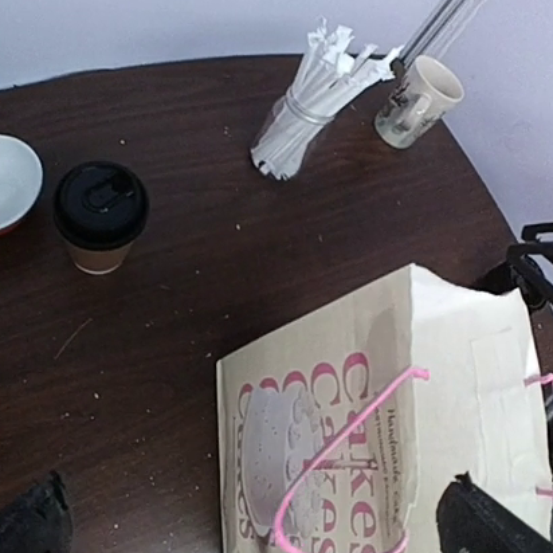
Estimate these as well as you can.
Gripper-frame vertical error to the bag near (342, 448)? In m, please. 0.101 metres down.
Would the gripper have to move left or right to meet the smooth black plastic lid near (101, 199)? Left.
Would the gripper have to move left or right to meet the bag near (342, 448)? Right.
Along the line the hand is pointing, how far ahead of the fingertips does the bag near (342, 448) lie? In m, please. 0.116 metres.
